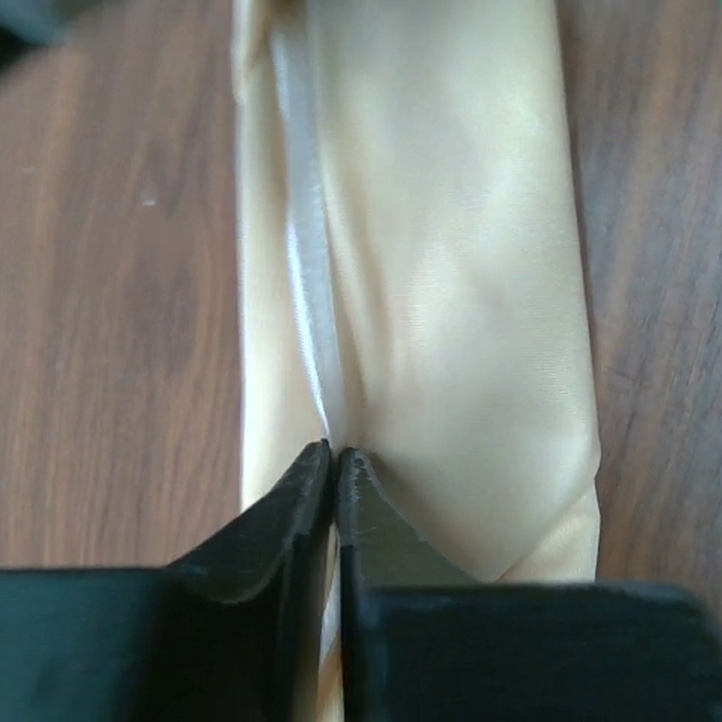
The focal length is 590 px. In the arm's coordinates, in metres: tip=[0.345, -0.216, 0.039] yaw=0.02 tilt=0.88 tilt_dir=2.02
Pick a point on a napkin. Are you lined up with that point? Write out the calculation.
Napkin: at (450, 269)
Where the gripper would land if lowered vertically: (371, 446)
Gap right in the image: about 0.025 m
Gap up in the image: about 0.048 m
Image right, in the arm's axes = (cos(yaw), sin(yaw)) = (cos(0.02), sin(0.02)) = (1.000, 0.020)
Image up, in the arm's axes = (-sin(yaw), cos(yaw)) = (-0.020, 1.000)
Move = gap right * image right + gap up * image up = 0.025 * (1.000, 0.020) + 0.048 * (-0.020, 1.000) = (0.024, 0.049) m
New position = tip + move = (0.345, -0.216) + (0.024, 0.049) = (0.369, -0.167) m
Length of the move = sqrt(0.024^2 + 0.049^2) = 0.055 m
Lined up (within 0.02 m)? 0.055 >= 0.02, so no
